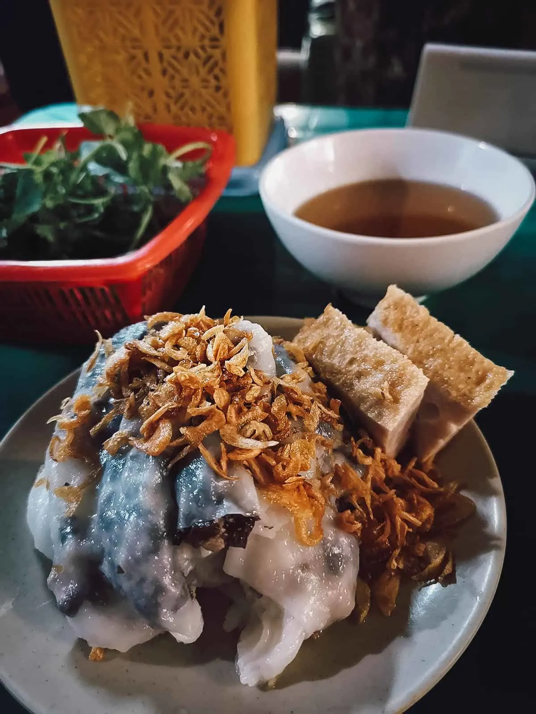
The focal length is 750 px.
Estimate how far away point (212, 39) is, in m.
0.369
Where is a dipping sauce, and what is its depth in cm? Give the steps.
Pixel: (397, 210)
Edges: (297, 209), (495, 211)
Span in the image = sqrt((495 - 297)^2 + (211 - 209)^2) = 198 px
Real span: about 8.8 cm
Distance = focal length * real span / span in the image = 750 * 8.8 / 198 = 33.3 cm
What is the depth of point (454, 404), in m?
0.237
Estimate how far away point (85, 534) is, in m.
0.212
